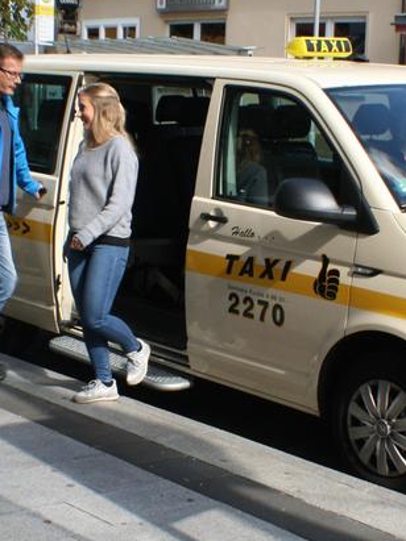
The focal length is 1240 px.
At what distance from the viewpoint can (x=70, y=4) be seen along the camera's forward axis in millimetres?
18494

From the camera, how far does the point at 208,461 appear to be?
5.51 meters

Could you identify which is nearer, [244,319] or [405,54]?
[244,319]

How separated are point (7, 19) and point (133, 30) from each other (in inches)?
130

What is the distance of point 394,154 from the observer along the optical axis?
18.5 ft

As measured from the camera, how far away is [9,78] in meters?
6.84

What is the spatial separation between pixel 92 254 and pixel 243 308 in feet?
2.97

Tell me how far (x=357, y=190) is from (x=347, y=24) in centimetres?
2164

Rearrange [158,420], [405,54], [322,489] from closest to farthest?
1. [322,489]
2. [158,420]
3. [405,54]

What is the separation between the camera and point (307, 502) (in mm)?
4993

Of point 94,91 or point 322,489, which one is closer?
point 322,489

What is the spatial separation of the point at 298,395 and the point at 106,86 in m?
1.91

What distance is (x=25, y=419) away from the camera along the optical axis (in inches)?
242

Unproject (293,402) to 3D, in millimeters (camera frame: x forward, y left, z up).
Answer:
(5800, -422, -616)

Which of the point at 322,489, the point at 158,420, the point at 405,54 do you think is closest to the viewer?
the point at 322,489

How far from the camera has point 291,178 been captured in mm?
5767

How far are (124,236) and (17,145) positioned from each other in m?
1.07

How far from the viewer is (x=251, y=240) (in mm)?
5916

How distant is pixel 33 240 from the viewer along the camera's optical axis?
733cm

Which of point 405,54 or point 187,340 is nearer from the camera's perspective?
point 187,340

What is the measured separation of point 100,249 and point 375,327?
1.69m

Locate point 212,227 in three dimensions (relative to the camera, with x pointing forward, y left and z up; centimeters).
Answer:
(615, -5, 22)

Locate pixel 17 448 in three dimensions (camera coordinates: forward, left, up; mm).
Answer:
(5620, 831, -799)
